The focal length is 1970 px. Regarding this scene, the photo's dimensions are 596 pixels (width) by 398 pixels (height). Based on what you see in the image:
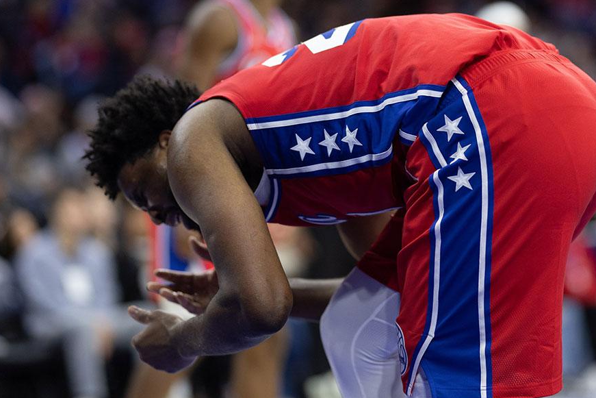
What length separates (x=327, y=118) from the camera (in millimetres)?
3900

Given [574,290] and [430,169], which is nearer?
[430,169]

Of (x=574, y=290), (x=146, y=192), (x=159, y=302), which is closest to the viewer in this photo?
(x=146, y=192)

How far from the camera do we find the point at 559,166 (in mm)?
3646

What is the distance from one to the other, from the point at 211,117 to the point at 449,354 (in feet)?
2.27

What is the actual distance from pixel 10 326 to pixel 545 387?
9.33 meters

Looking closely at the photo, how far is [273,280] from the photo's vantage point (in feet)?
12.2

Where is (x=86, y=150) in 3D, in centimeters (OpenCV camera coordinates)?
(-51, -12, 474)

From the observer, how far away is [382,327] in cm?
451

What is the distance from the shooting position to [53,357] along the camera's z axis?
40.8ft

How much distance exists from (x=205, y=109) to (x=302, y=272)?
28.3 ft

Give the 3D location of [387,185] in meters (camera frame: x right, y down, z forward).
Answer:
(0.19, -0.03, 4.07)

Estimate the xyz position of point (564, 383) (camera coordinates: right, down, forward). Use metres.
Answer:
(1.90, 1.32, 14.01)

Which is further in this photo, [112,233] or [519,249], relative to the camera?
[112,233]

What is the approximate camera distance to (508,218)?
3.62 metres

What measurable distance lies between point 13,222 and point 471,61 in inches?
365

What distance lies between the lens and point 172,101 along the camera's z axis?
4.42m

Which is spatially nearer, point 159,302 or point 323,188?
point 323,188

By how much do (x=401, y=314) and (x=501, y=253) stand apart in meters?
0.33

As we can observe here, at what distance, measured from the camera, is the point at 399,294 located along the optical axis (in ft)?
14.7

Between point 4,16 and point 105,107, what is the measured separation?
50.0 feet

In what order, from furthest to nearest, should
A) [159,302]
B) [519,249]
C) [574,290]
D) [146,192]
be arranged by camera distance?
[574,290]
[159,302]
[146,192]
[519,249]

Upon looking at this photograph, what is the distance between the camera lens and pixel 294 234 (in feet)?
41.6
